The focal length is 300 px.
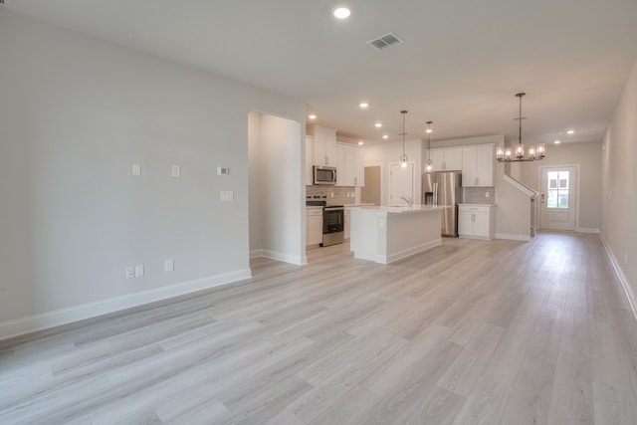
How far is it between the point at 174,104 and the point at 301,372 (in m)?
3.23

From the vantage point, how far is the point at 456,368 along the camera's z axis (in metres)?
2.14

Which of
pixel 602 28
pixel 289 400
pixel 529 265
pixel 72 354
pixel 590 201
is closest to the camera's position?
pixel 289 400

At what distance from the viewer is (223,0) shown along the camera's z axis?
2.44m

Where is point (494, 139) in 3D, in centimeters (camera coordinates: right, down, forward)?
(468, -193, 804)

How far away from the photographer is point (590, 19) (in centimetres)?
266

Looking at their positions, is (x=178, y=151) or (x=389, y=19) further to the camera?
(x=178, y=151)

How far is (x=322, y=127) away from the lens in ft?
22.9

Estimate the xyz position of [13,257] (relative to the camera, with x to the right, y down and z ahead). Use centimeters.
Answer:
(-266, 39, 263)

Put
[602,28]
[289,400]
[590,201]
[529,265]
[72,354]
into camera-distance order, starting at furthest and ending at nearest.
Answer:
1. [590,201]
2. [529,265]
3. [602,28]
4. [72,354]
5. [289,400]

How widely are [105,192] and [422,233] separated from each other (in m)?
5.54

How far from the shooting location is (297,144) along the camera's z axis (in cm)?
518

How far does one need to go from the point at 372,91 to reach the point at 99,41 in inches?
134

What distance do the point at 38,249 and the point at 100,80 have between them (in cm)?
174

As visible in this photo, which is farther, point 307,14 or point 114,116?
point 114,116

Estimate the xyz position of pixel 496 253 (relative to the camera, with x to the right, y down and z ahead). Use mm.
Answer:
(3635, 835, 6176)

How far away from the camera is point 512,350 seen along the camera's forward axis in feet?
7.84

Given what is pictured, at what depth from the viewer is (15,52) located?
2.62m

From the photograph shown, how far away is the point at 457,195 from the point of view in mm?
8289

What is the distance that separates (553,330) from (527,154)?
8483 mm

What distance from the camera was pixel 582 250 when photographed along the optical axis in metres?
6.46

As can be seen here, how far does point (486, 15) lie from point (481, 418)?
304 centimetres

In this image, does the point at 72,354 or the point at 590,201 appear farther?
the point at 590,201
